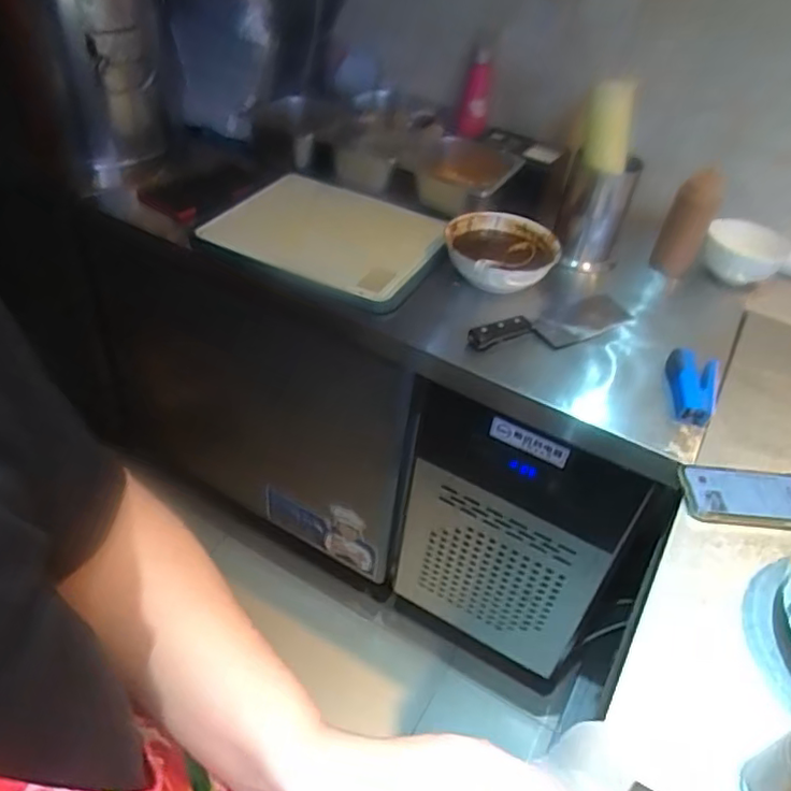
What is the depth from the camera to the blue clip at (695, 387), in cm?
85.6
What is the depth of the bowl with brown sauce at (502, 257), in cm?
104.4
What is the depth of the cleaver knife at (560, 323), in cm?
95.4
